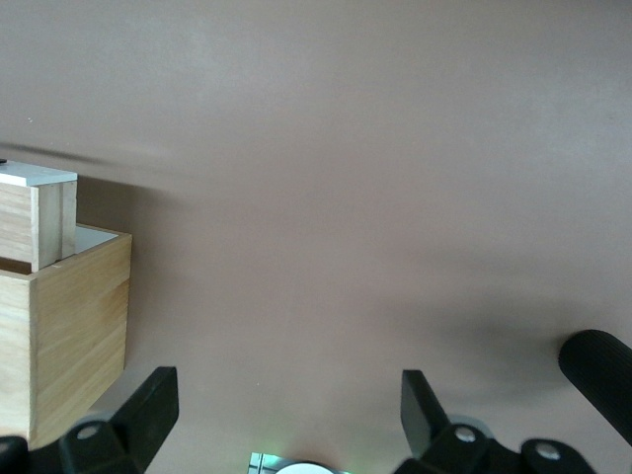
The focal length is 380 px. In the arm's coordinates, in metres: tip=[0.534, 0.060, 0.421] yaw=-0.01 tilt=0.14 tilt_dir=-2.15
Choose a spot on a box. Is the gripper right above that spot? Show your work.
Box: pixel (64, 310)
Where the gripper would land: (329, 214)
Error right in the image ≈ -0.324 m
Error up in the image ≈ -0.096 m
Image right, in the arm's axes = (cos(yaw), sin(yaw)) = (cos(-0.01), sin(-0.01)) = (1.000, -0.010)
Image up, in the arm's axes = (-sin(yaw), cos(yaw)) = (0.010, 1.000)
Move = error right · image right + error up · image up = -0.324 · (1.000, -0.010) + (-0.096) · (0.010, 1.000) = (-0.325, -0.093) m
Target = tip + move = (0.534, 0.060) + (-0.325, -0.093) = (0.209, -0.033) m
Length of the move = √((-0.325)² + (-0.093)²) = 0.338 m
Lined up (within 0.02 m)? 0.338 ≥ 0.02, so no
